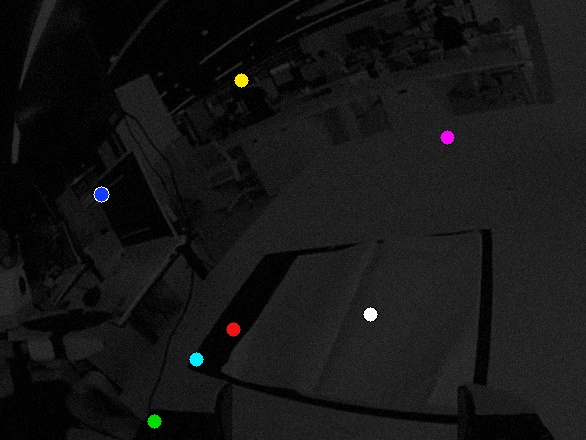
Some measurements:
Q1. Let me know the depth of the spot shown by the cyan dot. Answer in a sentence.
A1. That's 52.2 centimetres.

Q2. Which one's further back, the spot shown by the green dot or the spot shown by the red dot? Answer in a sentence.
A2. I think the spot shown by the red dot.

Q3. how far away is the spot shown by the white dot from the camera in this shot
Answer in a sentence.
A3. It's about 39.9 centimetres away.

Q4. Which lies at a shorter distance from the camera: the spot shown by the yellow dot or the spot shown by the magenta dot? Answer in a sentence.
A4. The spot shown by the magenta dot is the nearer one.

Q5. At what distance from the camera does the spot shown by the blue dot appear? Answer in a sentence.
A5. It's about 80.2 centimetres away.

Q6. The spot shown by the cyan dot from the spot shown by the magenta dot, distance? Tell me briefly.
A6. Best guess: 88.8 centimetres.

